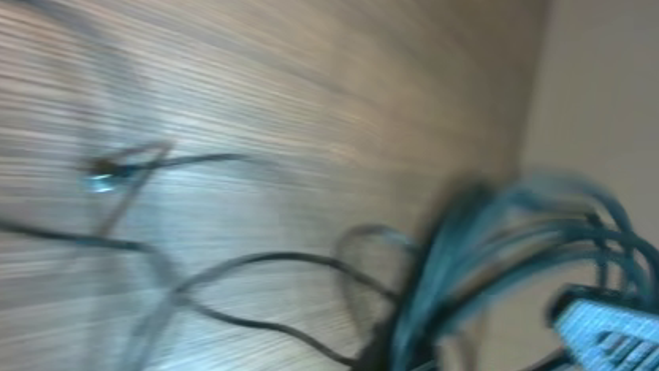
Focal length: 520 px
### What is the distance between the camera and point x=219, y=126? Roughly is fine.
Somewhere near 30 centimetres.

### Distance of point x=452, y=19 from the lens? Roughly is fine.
Close to 53 centimetres.

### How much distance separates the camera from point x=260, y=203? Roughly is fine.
Estimated at 33 centimetres.

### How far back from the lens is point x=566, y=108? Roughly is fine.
Its depth is about 81 centimetres.

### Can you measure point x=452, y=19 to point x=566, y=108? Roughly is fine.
Straight line: 37 centimetres.

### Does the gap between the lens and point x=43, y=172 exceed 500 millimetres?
No

